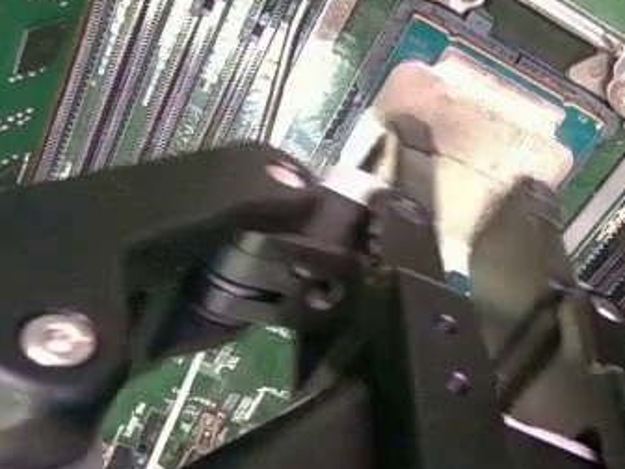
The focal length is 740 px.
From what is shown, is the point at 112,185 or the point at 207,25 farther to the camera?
the point at 207,25

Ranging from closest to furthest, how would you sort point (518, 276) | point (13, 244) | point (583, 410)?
point (13, 244) < point (583, 410) < point (518, 276)

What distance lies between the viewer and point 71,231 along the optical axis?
81 millimetres

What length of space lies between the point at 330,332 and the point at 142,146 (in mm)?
80

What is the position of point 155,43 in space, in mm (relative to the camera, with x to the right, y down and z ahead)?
(-31, -38, 152)

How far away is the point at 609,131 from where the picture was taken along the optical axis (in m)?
0.145

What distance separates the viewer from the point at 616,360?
0.338 feet

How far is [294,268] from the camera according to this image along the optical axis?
0.103 m

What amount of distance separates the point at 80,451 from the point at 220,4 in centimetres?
10.1

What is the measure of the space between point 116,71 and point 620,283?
4.82 inches

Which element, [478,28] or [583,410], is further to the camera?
[478,28]

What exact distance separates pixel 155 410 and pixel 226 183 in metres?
0.130

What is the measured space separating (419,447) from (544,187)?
0.088 metres

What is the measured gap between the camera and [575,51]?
141mm

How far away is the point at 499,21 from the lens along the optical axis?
0.459 ft

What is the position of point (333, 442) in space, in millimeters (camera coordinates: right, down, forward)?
(2, 21, 75)

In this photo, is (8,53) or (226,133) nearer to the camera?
(8,53)

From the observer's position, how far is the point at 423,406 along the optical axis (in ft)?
0.240

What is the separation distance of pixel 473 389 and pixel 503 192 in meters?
0.080

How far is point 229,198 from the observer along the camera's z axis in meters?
0.100

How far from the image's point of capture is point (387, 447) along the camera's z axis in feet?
0.240

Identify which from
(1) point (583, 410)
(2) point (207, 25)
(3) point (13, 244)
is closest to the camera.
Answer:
(3) point (13, 244)

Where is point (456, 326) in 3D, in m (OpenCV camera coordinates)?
(0.018, 0.011, 0.088)
